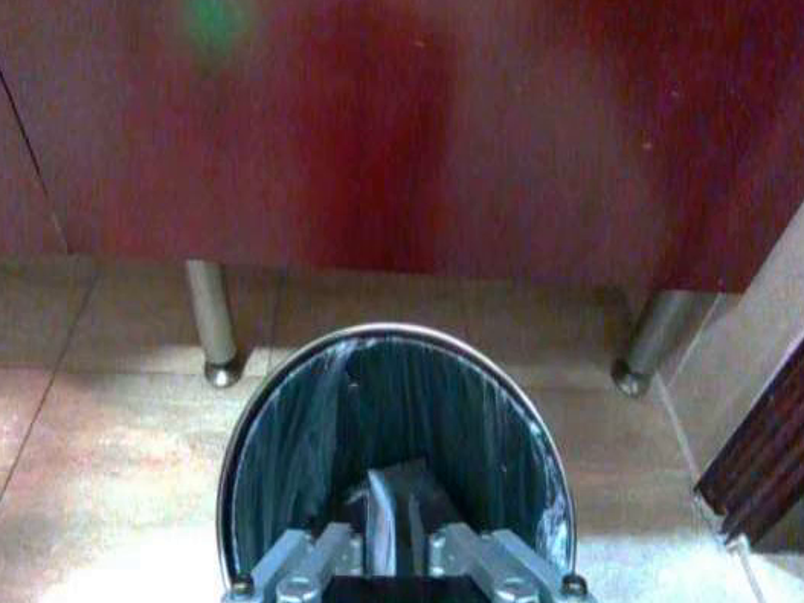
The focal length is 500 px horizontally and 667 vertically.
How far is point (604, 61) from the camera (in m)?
0.418
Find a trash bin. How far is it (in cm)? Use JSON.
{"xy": [379, 396], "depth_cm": 40.8}
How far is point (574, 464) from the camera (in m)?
0.653
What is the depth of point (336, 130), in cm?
45.5
